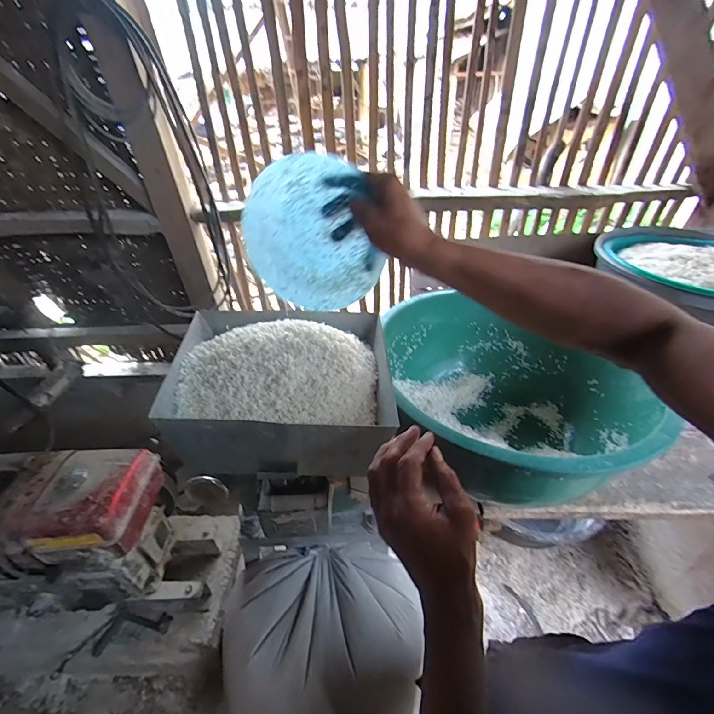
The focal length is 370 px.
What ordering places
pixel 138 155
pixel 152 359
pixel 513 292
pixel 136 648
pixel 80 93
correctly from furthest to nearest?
pixel 152 359, pixel 136 648, pixel 138 155, pixel 80 93, pixel 513 292

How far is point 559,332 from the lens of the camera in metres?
0.37

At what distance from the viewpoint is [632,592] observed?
1.19m

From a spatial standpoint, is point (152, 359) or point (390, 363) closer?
point (390, 363)

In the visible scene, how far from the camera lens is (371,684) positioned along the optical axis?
706 mm

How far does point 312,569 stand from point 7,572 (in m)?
0.69

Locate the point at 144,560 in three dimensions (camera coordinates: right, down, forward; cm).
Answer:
(-55.5, 53.0, 95.6)

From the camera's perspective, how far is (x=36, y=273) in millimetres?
1208

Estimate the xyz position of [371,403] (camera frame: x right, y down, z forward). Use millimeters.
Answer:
(19, 62, 488)

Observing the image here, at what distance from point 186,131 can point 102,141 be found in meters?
0.24

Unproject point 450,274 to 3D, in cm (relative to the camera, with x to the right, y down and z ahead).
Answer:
(9.5, -8.4, 37.3)

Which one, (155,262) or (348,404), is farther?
(155,262)

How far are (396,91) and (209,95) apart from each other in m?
0.48

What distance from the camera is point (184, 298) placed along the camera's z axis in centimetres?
128.4

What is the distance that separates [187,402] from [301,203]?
27.8 cm

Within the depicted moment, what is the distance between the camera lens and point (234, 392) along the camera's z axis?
45.5 cm

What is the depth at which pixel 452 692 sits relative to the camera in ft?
0.94

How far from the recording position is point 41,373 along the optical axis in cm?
141.3

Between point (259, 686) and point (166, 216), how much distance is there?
3.758ft

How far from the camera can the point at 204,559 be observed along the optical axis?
115.3 cm

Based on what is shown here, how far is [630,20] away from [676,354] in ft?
4.07

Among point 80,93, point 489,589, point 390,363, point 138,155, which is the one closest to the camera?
point 390,363
